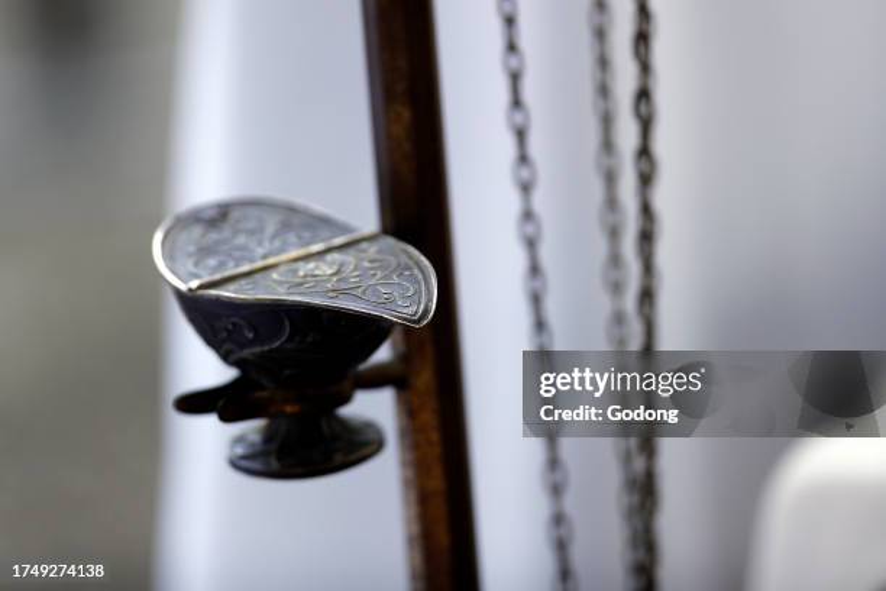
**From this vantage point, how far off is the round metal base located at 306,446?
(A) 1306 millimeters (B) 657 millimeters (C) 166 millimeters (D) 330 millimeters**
(B) 657 millimeters

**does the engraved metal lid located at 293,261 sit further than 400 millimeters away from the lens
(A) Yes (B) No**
(A) Yes

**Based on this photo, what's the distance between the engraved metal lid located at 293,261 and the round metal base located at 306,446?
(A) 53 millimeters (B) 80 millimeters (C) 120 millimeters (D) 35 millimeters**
(B) 80 millimeters

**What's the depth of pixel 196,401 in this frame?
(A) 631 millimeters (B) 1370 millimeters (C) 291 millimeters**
(A) 631 millimeters

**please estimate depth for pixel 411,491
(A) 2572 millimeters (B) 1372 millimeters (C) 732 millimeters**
(C) 732 millimeters

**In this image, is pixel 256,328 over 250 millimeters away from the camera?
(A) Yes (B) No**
(A) Yes

